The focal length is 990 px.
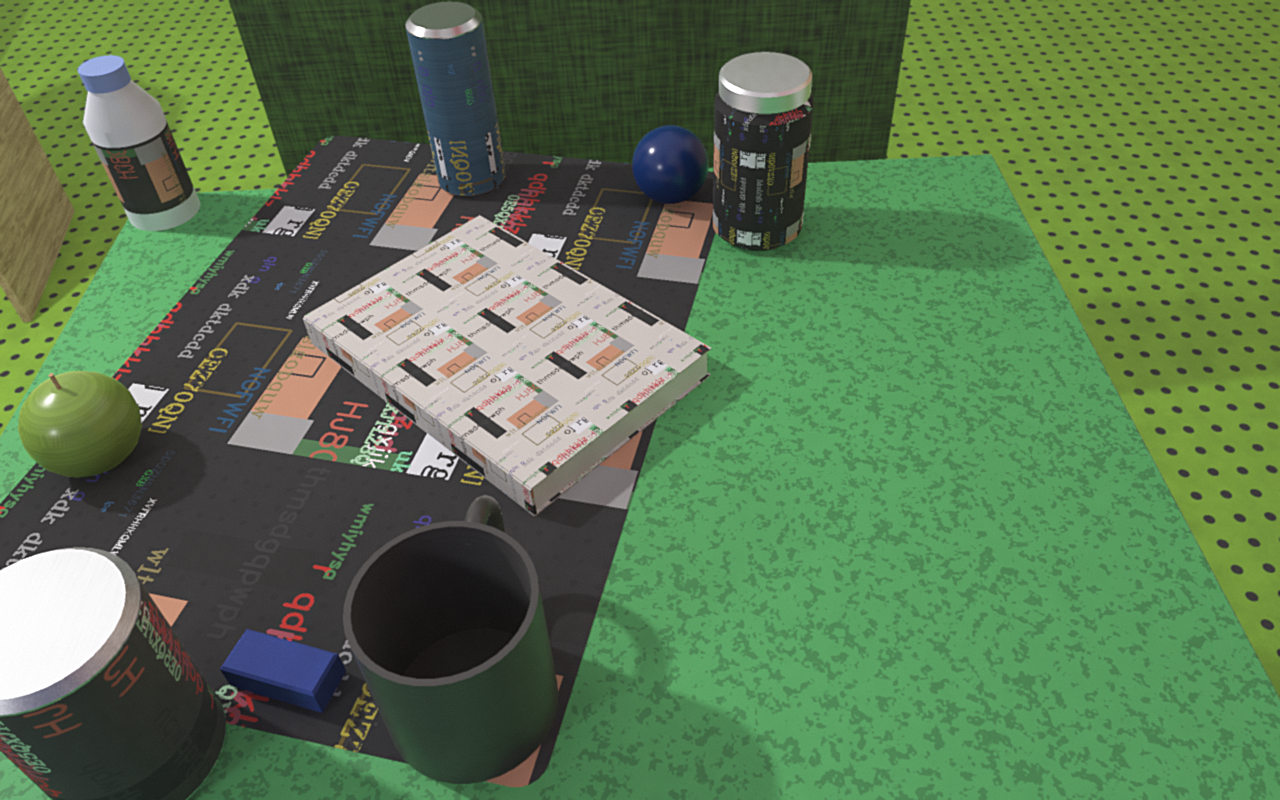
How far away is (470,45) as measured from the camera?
68.9 centimetres

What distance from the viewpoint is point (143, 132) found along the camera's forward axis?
2.316 ft

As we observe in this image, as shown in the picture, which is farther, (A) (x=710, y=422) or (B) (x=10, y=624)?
(A) (x=710, y=422)

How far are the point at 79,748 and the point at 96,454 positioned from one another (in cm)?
21.8

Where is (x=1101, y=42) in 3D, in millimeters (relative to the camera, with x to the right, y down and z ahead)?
(1086, -841, 2341)

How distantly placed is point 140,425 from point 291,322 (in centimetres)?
12.7

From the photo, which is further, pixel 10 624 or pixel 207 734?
pixel 207 734

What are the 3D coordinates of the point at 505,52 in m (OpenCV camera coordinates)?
(-0.143, -0.369, 1.058)

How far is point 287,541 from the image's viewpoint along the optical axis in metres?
0.539

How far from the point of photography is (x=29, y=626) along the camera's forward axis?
0.376 m

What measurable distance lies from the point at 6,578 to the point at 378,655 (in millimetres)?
149

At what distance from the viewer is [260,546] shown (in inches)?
21.14

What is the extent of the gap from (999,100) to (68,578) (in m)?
2.166

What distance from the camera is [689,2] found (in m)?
1.026

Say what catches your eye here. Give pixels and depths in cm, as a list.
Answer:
- book (509, 358): 60.3 cm
- bottle (136, 147): 70.8 cm

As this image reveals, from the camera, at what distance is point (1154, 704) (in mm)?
454

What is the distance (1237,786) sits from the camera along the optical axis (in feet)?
1.398

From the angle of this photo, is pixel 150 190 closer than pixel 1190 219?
Yes
